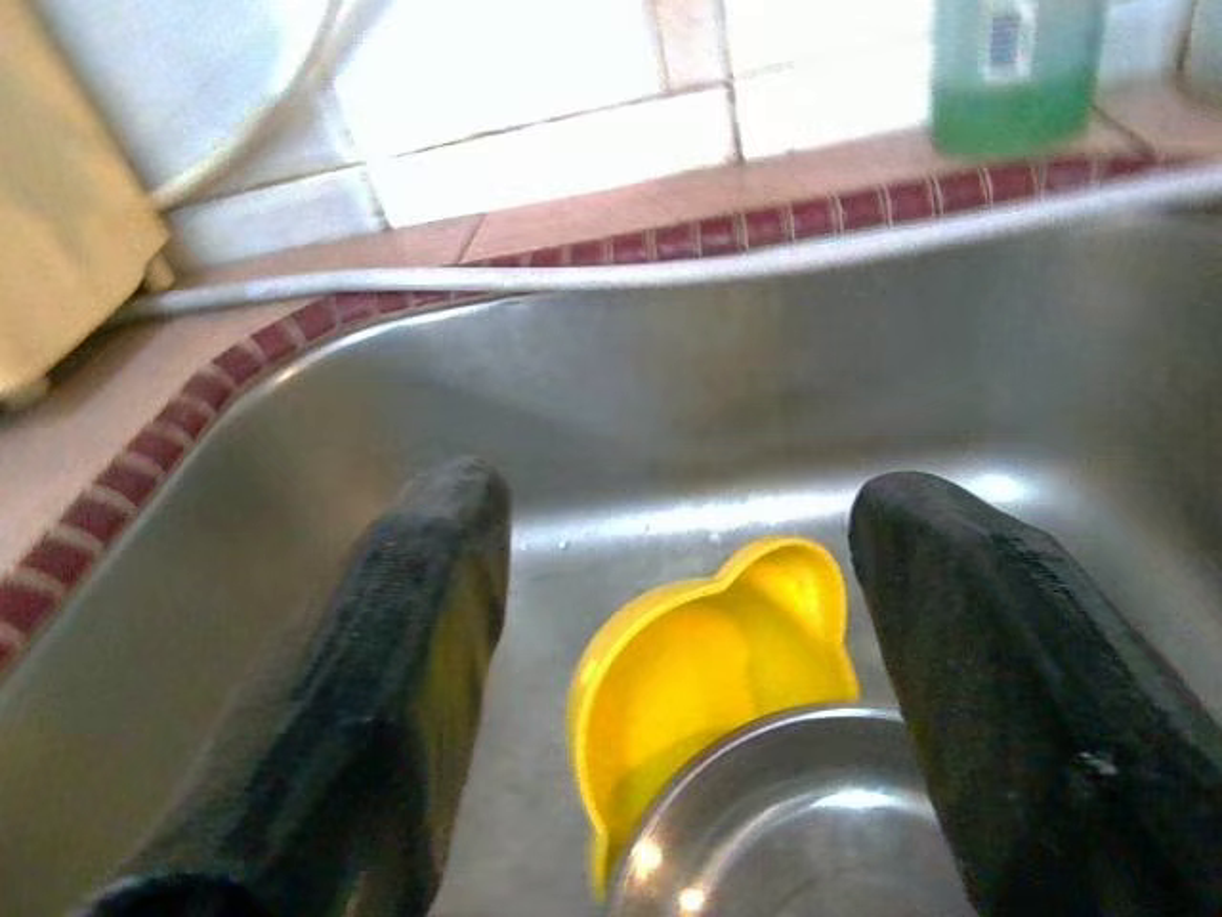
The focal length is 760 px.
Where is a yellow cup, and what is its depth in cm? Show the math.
Pixel: (697, 660)
Edge pixels: (577, 782), (840, 573)
Size in the image = sqrt((840 - 577)**2 + (782 - 573)**2) = 336 px
Actual size ~ 11.6 cm
Depth = focal length * actual size / size in the image = 760 * 11.6 / 336 = 26.2 cm
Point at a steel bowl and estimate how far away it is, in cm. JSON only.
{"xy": [802, 831], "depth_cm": 26.6}
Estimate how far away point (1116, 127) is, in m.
0.309
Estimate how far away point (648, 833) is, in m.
0.245
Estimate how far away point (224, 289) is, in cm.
36.4
